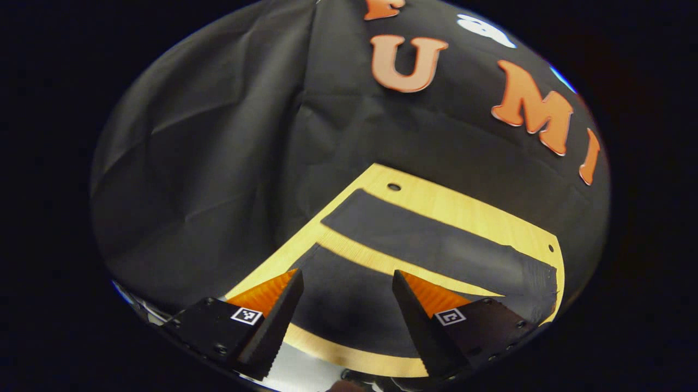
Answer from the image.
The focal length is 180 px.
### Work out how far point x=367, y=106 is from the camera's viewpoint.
About 60.9 centimeters.

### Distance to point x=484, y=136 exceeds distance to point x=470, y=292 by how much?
It's 14.5 centimeters deeper.

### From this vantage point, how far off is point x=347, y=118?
It's roughly 67.7 centimeters from the lens.

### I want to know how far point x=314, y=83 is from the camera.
57.3 centimeters.

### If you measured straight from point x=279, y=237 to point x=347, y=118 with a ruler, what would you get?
Around 79.3 centimeters.

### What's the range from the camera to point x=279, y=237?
Roughly 92.1 centimeters.

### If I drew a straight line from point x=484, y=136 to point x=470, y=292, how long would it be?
Approximately 55.9 centimeters.

